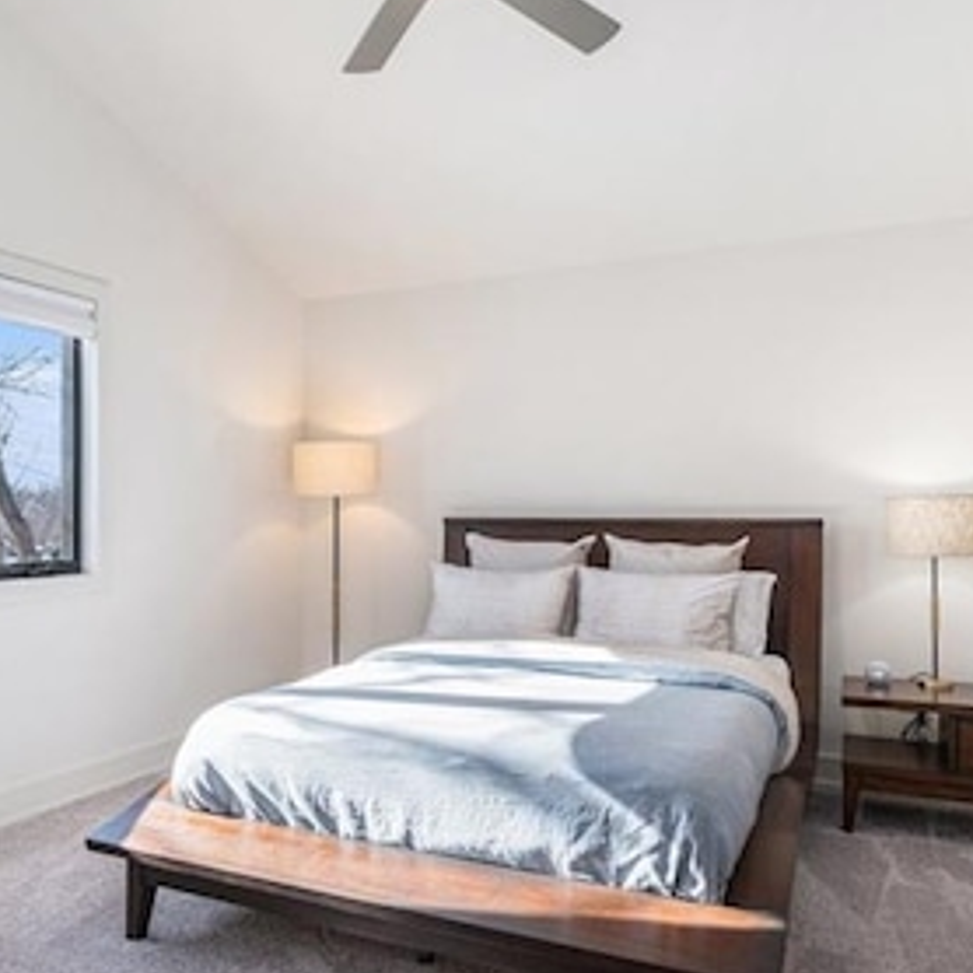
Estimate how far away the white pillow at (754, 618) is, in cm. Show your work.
Opposite edges: (758, 570), (747, 655)
True size ≈ 33.7 cm
Size in the image = √((758 − 747)² + (655 − 570)²) = 86 px
Focal length ≈ 910 px
Depth = focal length × true size ÷ size in the image = 910 × 33.7 ÷ 86 = 356.6 cm
